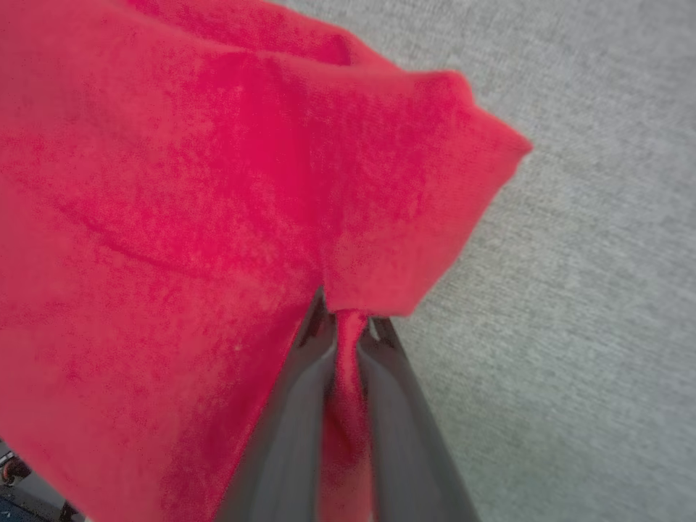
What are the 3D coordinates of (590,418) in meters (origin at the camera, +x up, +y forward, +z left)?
(-0.045, 0.102, -0.069)

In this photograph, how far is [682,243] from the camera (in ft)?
0.321

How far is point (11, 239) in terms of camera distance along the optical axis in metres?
0.118

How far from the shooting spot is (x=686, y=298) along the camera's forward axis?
9.8cm

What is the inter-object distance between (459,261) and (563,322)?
0.033m

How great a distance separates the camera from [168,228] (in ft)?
0.368

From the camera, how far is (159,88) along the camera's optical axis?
4.26 inches

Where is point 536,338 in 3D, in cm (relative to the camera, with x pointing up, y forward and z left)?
(-2.2, 10.3, -5.4)

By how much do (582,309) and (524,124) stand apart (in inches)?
2.15

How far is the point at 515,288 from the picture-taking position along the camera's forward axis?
0.103m

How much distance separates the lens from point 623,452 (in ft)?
0.333

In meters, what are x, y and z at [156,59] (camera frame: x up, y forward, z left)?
(0.063, 0.107, 0.060)

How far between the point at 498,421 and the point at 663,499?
2.02 inches

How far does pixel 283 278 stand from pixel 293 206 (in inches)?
0.87

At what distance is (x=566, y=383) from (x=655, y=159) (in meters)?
0.067

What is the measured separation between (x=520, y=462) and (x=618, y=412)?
31 millimetres

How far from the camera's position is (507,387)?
10.5cm

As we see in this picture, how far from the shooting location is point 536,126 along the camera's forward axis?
102 millimetres
